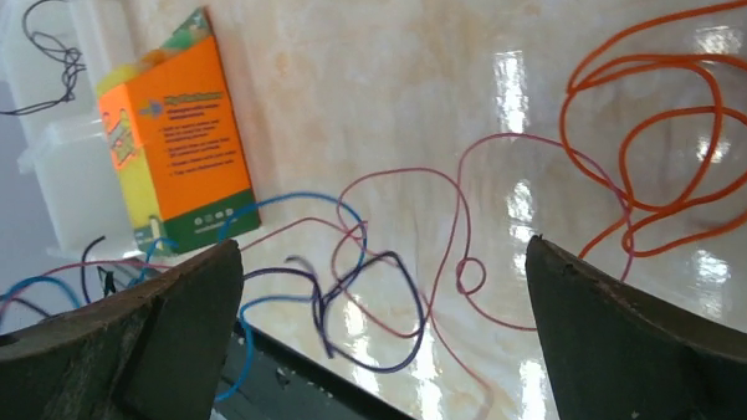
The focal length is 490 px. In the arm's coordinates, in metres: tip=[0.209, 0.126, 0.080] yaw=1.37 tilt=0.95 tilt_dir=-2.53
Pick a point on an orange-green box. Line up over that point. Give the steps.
Orange-green box: at (169, 116)
Where the gripper would land: (512, 200)
Offset right in the picture: about -0.223 m
Offset up in the picture: about 0.015 m
Picture right, in the arm's axes = (cos(yaw), sin(yaw)) = (cos(1.37), sin(1.37)) = (0.199, 0.980)
Picture up, in the arm's axes = (-sin(yaw), cos(yaw)) = (-0.980, 0.199)
Move = offset right * picture right + offset up * picture up = -0.223 * (0.199, 0.980) + 0.015 * (-0.980, 0.199) = (-0.059, -0.216) m
Goal = tip + move = (0.209, 0.126) + (-0.059, -0.216) = (0.150, -0.090) m
Distance to move = sqrt((-0.059)^2 + (-0.216)^2) = 0.224 m
Already lined up (within 0.02 m)? 0.224 >= 0.02, so no
